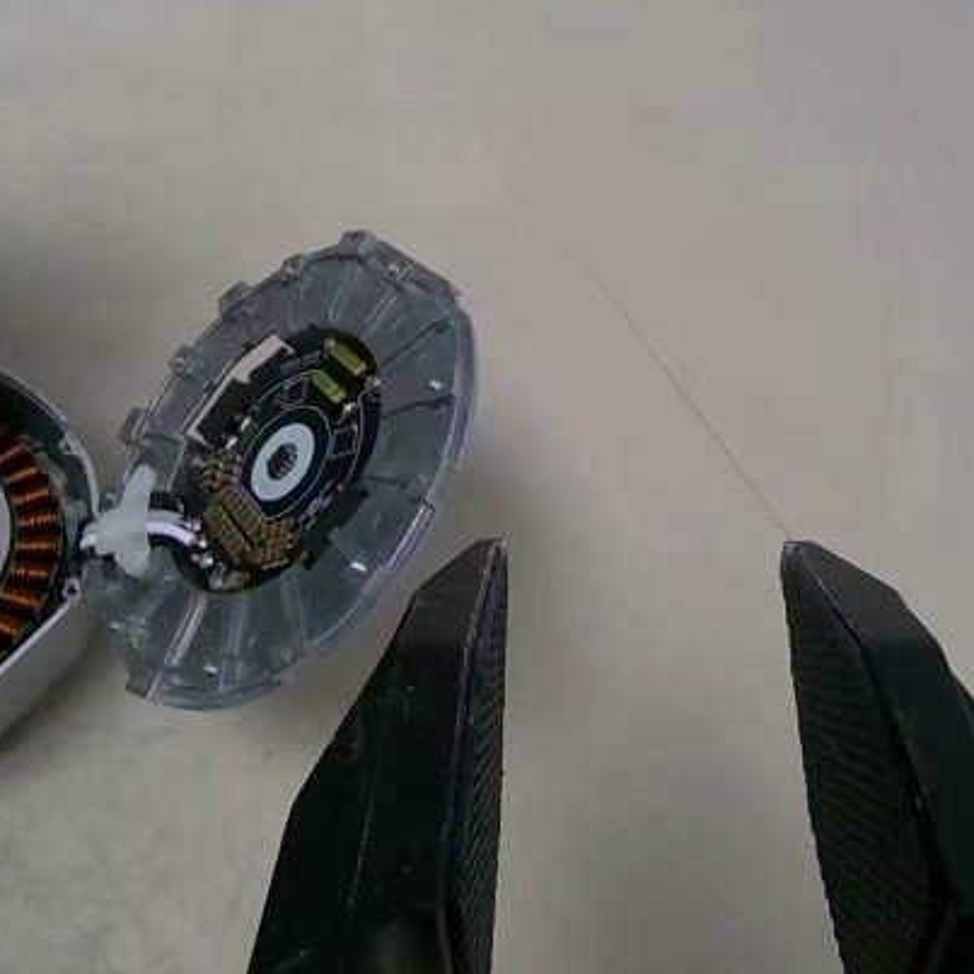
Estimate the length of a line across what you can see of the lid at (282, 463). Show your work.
Physical size: about 8.8 cm
Edges: (156, 698), (398, 249)
Size in pixels = sqrt((398 - 156)^2 + (698 - 249)^2) = 510 px
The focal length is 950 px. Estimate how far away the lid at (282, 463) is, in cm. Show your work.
Distance from the camera = focal length * physical size / size in pixels = 950 * 8.8 / 510 = 16.4 cm
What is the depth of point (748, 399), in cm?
29.8
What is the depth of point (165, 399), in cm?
18.9
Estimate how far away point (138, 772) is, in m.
0.18
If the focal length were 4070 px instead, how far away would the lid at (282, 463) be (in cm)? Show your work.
Distance from the camera = focal length * physical size / size in pixels = 4070 * 8.8 / 510 = 70.2 cm
